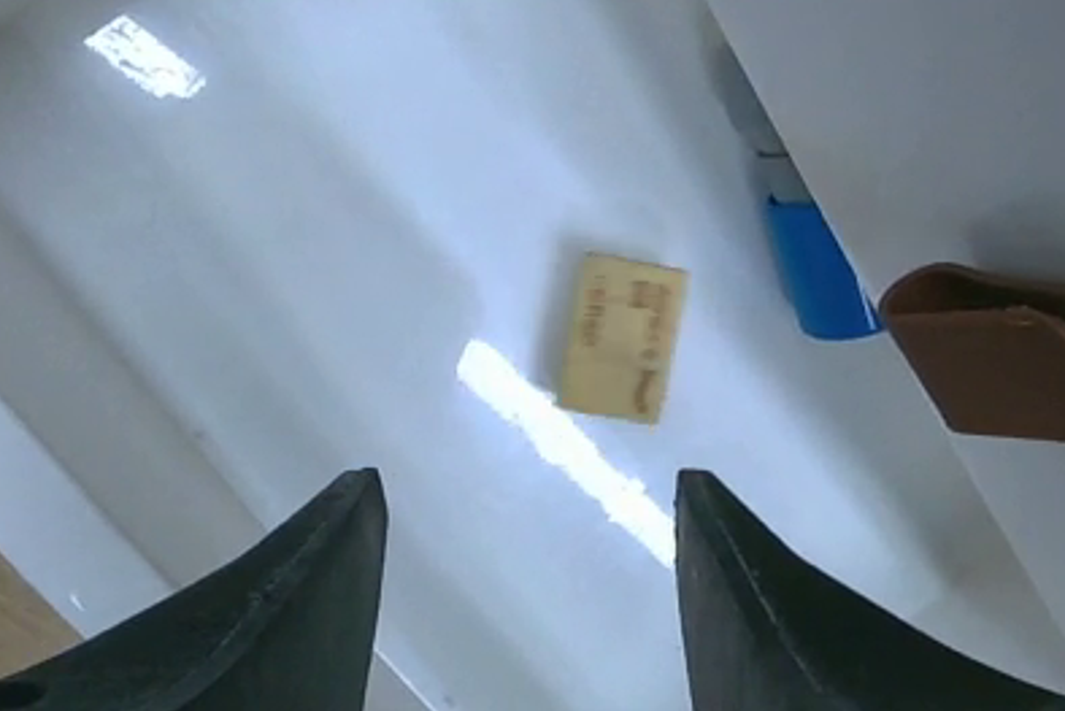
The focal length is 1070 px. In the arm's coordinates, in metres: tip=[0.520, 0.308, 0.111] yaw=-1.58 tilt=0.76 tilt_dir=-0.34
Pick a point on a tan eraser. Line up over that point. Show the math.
Tan eraser: pixel (625, 314)
Going straight down, the gripper lands at: (430, 388)
Offset right in the picture ≈ 0.040 m
Offset up in the picture ≈ 0.015 m
Picture right, in the arm's axes = (cos(yaw), sin(yaw)) = (cos(-1.58), sin(-1.58)) = (-0.009, -1.000)
Picture up, in the arm's axes = (-sin(yaw), cos(yaw)) = (1.000, -0.009)
Move = offset right × picture right + offset up × picture up = 0.040 × (-0.009, -1.000) + 0.015 × (1.000, -0.009) = (0.015, -0.040) m
Target = tip + move = (0.520, 0.308) + (0.015, -0.040) = (0.535, 0.268) m
Length of the move = √(0.015² + (-0.040)²) = 0.043 m
Lined up before moving (within 0.02 m)? 0.043 ≥ 0.02, so no
